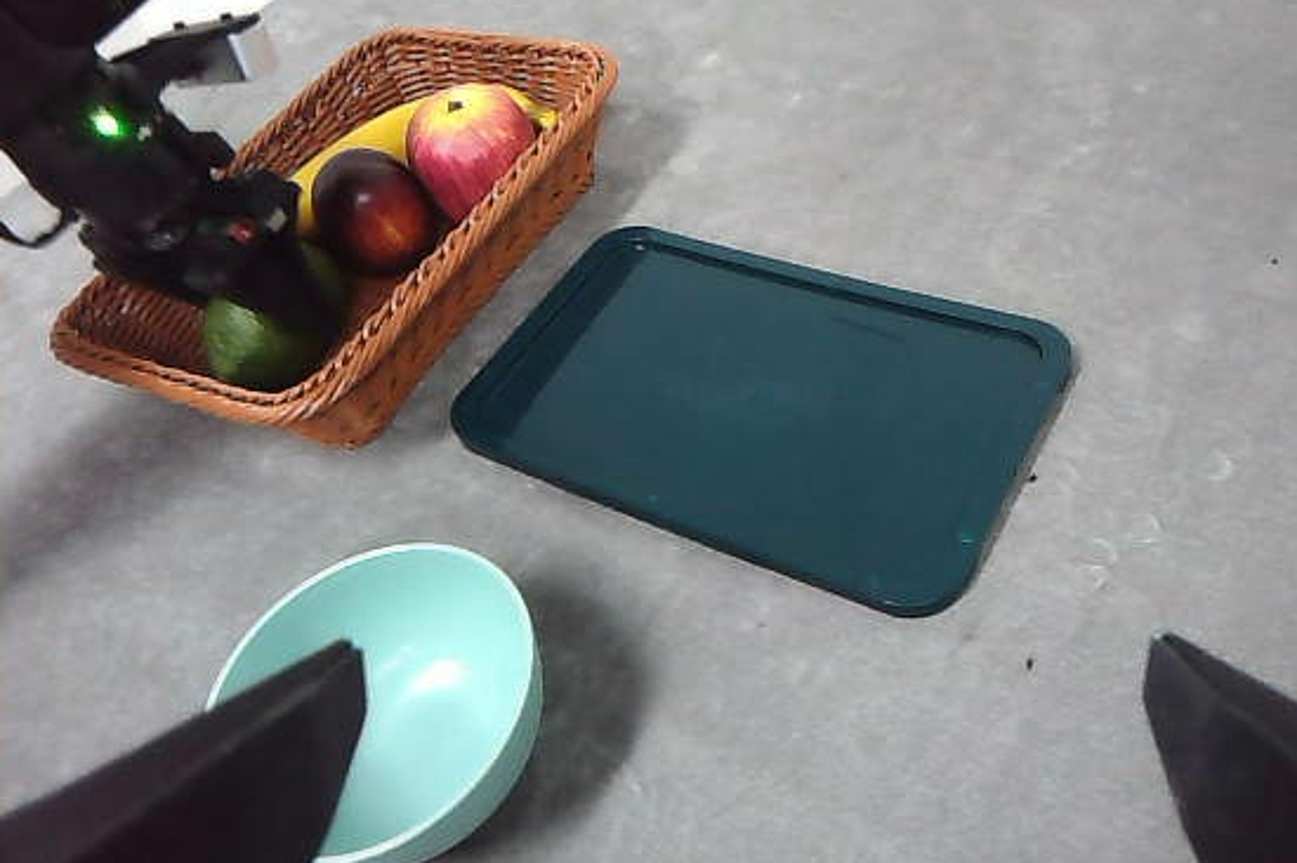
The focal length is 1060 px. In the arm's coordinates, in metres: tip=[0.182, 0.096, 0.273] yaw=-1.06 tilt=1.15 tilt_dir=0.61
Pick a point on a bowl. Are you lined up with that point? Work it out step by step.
Bowl: at (439, 621)
Going straight down, the gripper lands: below the picture
Gap right in the picture ≈ -0.178 m
Gap up in the picture ≈ 0.173 m
Picture right, in the arm's axes = (cos(yaw), sin(yaw)) = (cos(-1.06), sin(-1.06)) = (0.489, -0.872)
Picture up, in the arm's axes = (-sin(yaw), cos(yaw)) = (0.872, 0.489)
Move = gap right * picture right + gap up * picture up = -0.178 * (0.489, -0.872) + 0.173 * (0.872, 0.489) = (0.064, 0.240) m
New position = tip + move = (0.182, 0.096) + (0.064, 0.240) = (0.246, 0.336) m
Length of the move = sqrt(0.064^2 + 0.240^2) = 0.248 m
Lined up (within 0.02 m)? 0.248 >= 0.02, so no
